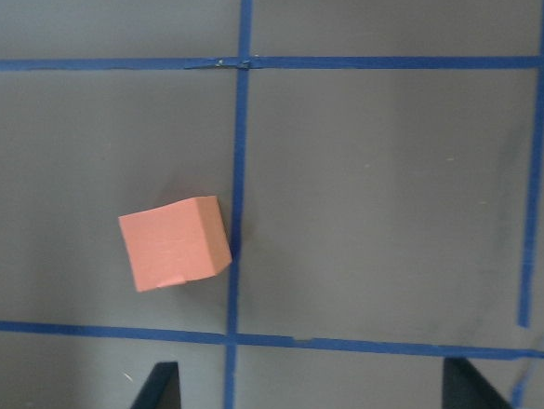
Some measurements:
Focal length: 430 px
How far from the camera would you say pixel (235, 12) is?
[a] 22.3 centimeters
[b] 36.5 centimeters

b

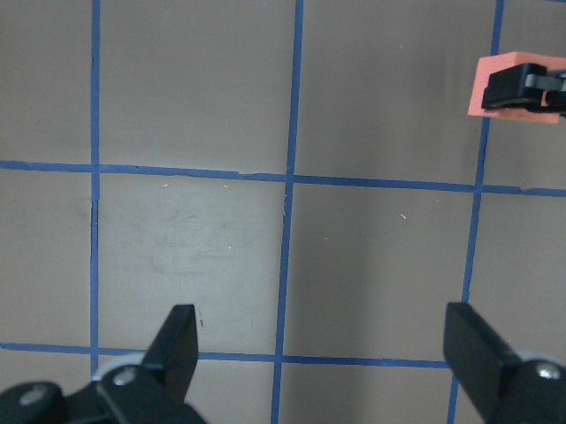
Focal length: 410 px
How far from the camera would you say pixel (256, 25) is?
[a] 15.9 centimeters
[b] 49.4 centimeters
[c] 28.0 centimeters
[d] 9.0 centimeters

b

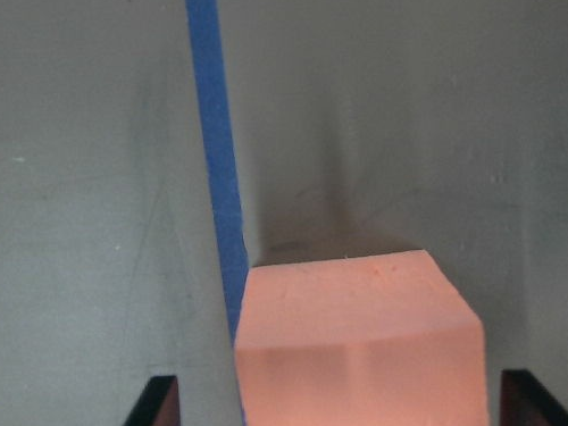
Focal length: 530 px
How far from the camera would you say pixel (345, 50) is?
[a] 16.5 centimeters
[b] 9.6 centimeters

a

